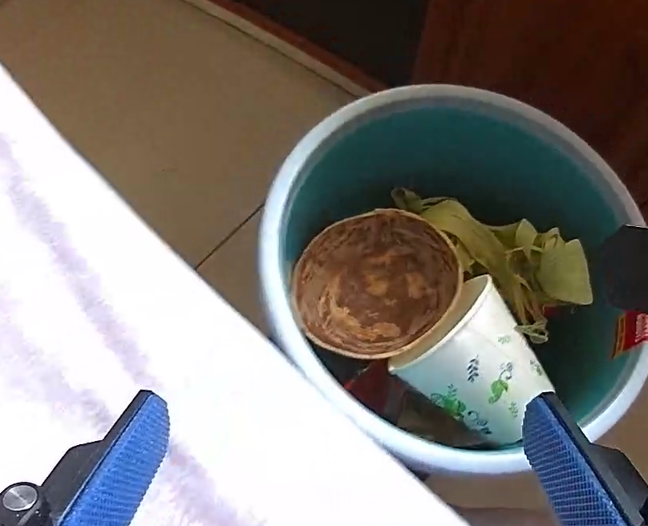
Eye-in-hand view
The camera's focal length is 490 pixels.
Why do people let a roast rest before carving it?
Resting helps the meat hold on to its juices when it's cut.
Where along the depth axis is the surface at x=102, y=109, counting from the camera (cm)?
81.8 cm
Which is the far one, the floor at x=164, y=125 or the white towel-covered table at x=53, y=325?
The floor
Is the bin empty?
No, there are several things inside it.
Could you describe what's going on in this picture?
A round bin with a teal inside stands on a tiled floor, holding a paper cup, a brown-stained bowl or cup and some yellowish-green leafy scraps. A white surface with faint purple markings fills the lower left, and two blue-padded gripper fingers show at the bottom edge.
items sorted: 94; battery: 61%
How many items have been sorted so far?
94 items
How do the surface at x=2, y=61 and the surface at x=317, y=448 compare, which is closer to the camera?
The surface at x=317, y=448
What distance separates the surface at x=114, y=95 from the camera (cm)?
83.4 cm
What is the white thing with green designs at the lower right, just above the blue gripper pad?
It's a paper cup lying on its side.
